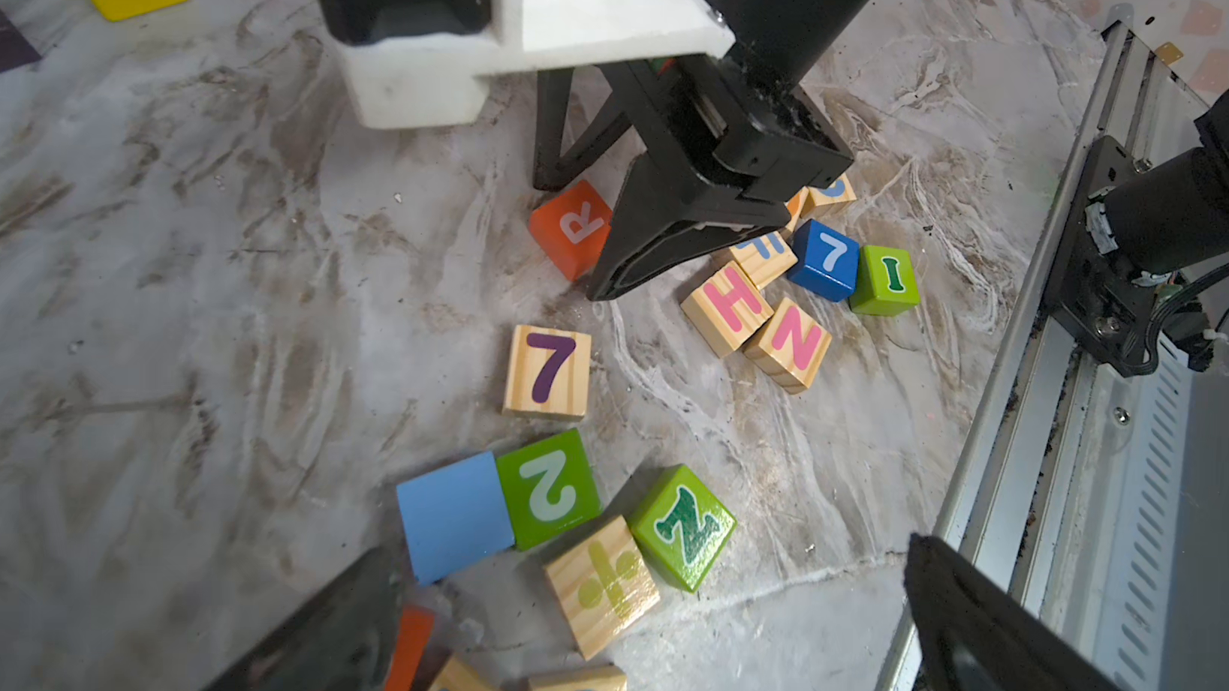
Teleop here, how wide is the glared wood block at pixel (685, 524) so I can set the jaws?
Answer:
3.1 cm
